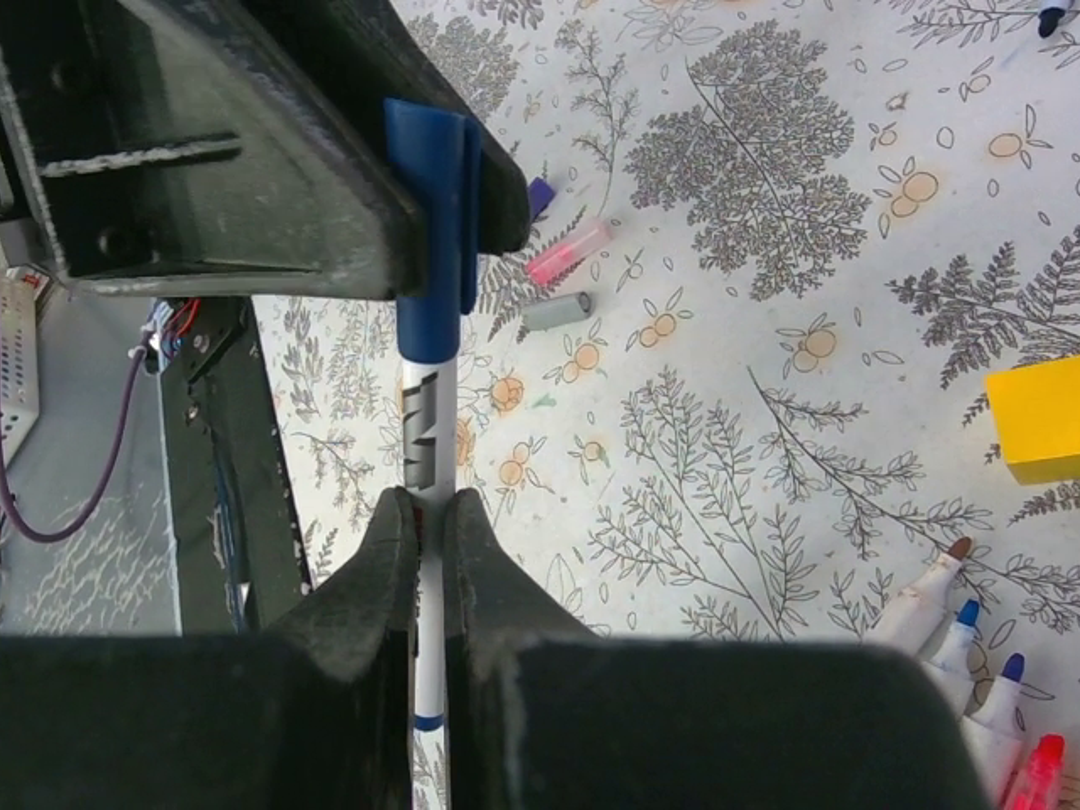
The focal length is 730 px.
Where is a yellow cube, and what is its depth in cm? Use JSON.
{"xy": [1058, 405], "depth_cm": 18.0}
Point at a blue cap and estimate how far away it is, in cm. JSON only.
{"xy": [1013, 667], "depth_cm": 18.6}
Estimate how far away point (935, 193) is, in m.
0.238
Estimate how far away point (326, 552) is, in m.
0.400
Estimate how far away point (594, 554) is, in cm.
28.6
